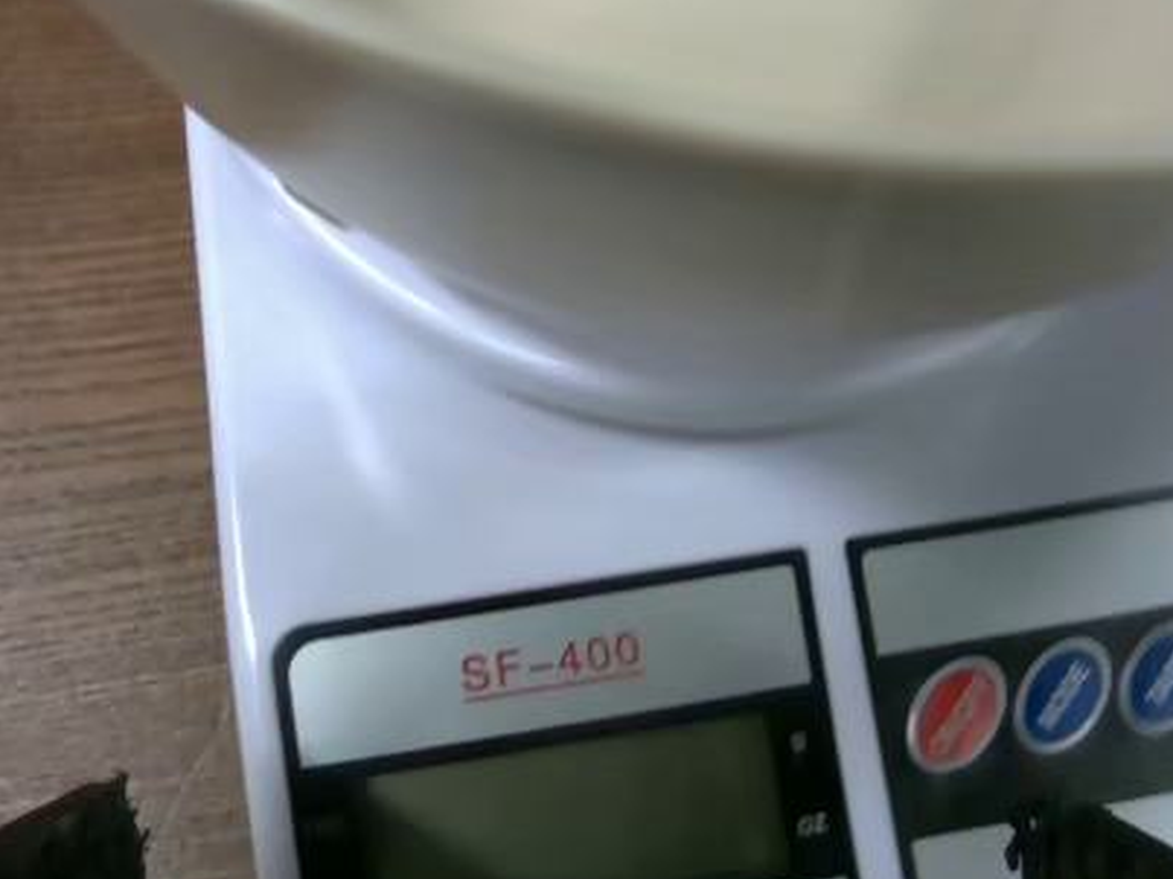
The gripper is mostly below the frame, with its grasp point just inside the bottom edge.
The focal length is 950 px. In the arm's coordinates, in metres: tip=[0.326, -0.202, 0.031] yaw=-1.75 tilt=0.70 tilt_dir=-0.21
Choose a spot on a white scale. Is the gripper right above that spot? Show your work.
White scale: pixel (667, 679)
Going straight down, the gripper lands at: (588, 829)
Gap right in the image ~ 0.010 m
Gap up in the image ~ 0.018 m
Image right, in the arm's axes = (cos(yaw), sin(yaw)) = (cos(-1.75), sin(-1.75)) = (-0.178, -0.984)
Image up, in the arm's axes = (-sin(yaw), cos(yaw)) = (0.984, -0.178)
Move = gap right * image right + gap up * image up = 0.010 * (-0.178, -0.984) + 0.018 * (0.984, -0.178) = (0.016, -0.013) m
Target = tip + move = (0.326, -0.202) + (0.016, -0.013) = (0.342, -0.215) m
Distance to move = sqrt(0.016**2 + (-0.013)**2) = 0.021 m
Lined up (within 0.02 m)? 0.021 >= 0.02, so no
